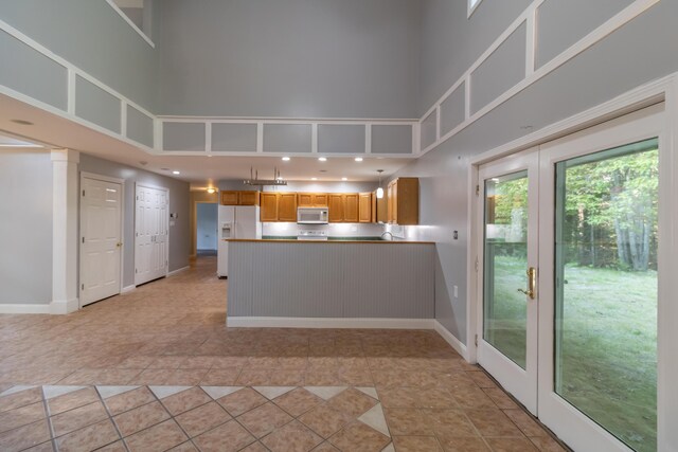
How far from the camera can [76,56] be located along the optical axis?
338cm

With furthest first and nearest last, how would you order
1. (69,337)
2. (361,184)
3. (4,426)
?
1. (361,184)
2. (69,337)
3. (4,426)

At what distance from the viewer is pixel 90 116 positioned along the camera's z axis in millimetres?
3484

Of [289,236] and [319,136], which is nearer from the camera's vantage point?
[319,136]

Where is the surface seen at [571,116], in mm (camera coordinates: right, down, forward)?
(1394, -654, 1787)

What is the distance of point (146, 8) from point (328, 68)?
10.1ft

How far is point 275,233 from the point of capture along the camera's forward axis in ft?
25.9

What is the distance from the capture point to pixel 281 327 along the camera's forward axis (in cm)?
392

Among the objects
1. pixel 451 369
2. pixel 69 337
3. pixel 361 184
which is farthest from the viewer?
pixel 361 184

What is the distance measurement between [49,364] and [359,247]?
3.42 m

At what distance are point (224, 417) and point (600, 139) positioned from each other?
298 centimetres

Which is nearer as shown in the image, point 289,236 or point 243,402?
point 243,402

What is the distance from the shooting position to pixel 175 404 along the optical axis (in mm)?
2266

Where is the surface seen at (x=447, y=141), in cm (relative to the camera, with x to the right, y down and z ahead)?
(130, -101, 356)

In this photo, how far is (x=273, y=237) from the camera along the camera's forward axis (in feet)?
25.7

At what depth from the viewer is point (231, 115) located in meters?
4.76

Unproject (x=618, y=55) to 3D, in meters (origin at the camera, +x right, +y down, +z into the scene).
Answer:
(1.41, -0.86, 1.51)

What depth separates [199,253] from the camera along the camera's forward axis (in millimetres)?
12078

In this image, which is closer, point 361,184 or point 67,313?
point 67,313

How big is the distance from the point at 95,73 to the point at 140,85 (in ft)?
2.59

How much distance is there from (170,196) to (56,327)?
4.04 meters

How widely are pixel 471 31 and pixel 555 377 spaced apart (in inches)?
126

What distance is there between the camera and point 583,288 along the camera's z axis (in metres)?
1.86
